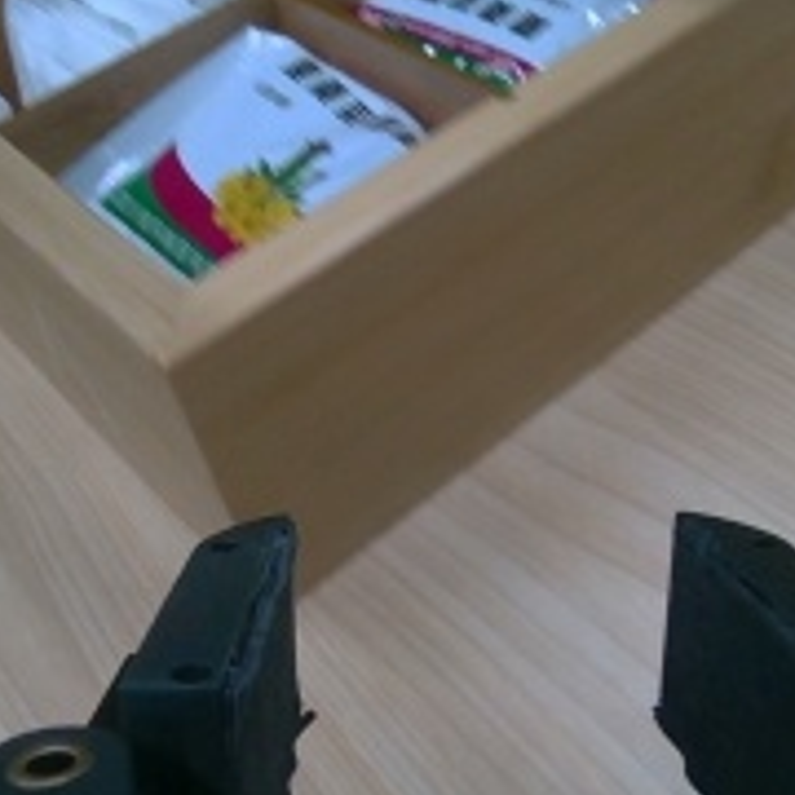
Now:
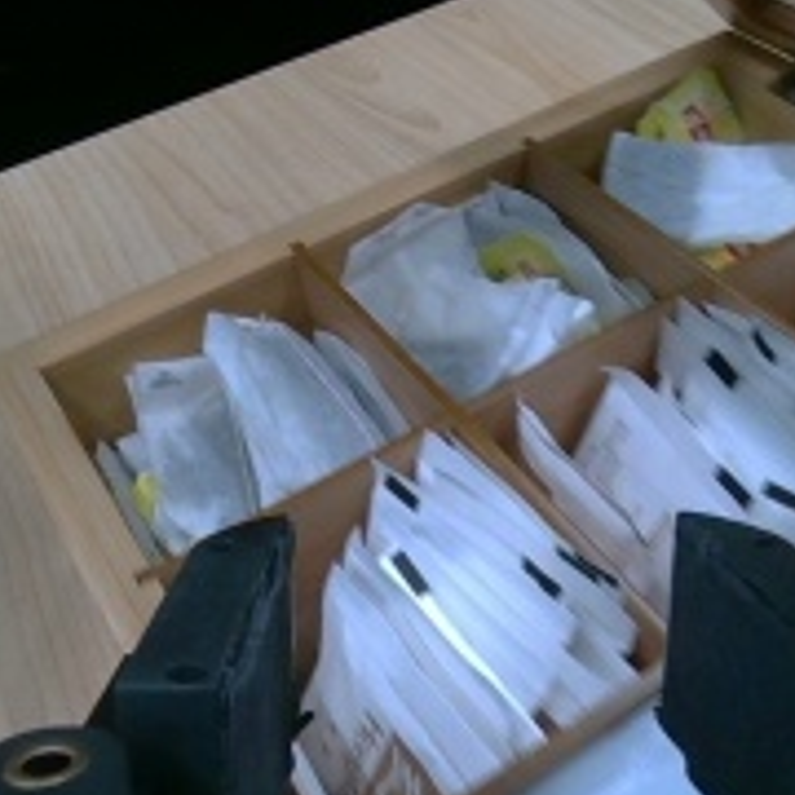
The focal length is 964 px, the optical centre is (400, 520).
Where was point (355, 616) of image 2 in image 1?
[25, 27]
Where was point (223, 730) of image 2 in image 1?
on the gripper
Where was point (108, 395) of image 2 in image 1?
out of view
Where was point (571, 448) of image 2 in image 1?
out of view
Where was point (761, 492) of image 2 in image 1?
out of view
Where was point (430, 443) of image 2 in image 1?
out of view
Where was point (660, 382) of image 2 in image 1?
out of view
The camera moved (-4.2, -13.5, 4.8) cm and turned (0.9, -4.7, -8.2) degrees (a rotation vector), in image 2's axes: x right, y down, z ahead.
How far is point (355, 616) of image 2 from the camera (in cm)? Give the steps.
In image 1: (25, 27)
Lens distortion: small
Without the rotation = (25, 27) rotated by (-0.9, 4.7, 8.2) degrees = (186, 17)
Parallax in y = 17 − 616 = -599 px
Pixels from centre = 17 − 520 = -503 px
Depth = (focal length × move down − pixels from centre × move ahead) / parallax = (964 × (-13.5) − (-503) × 4.8) / (-599) = (-13014 − (-2414.4)) / (-599) = -10599.6 / (-599) = 17.7 cm
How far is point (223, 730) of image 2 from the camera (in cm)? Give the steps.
In image 1: it moves with the camera, so can't triangulate
Depth by eye ≈ 7.1 cm
